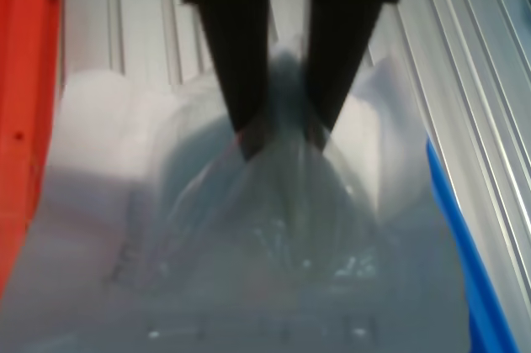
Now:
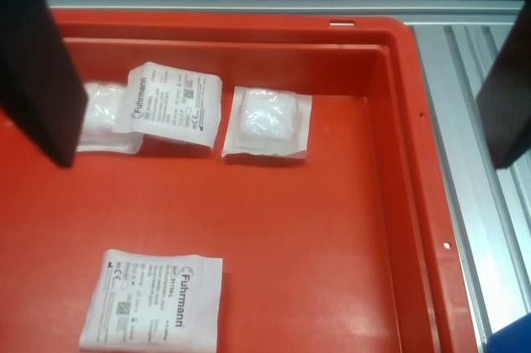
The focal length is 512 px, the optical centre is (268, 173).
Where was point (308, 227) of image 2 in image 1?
out of view
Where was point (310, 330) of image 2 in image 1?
out of view
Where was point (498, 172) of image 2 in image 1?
[181, 64]
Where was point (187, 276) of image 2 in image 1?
out of view
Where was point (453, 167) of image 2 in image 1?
[125, 55]
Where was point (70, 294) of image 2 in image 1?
out of view
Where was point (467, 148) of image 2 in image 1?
[148, 34]
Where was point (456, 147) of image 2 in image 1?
[134, 32]
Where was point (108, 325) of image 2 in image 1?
out of view
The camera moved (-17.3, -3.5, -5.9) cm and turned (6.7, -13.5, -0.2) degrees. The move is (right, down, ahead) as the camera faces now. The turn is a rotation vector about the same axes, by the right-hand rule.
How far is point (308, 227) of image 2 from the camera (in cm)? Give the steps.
Match in image 1: out of view, so can't triangulate
Estimated depth ~ 41.3 cm
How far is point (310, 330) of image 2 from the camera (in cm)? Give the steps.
Match in image 1: out of view, so can't triangulate
Estimated depth ~ 37.3 cm
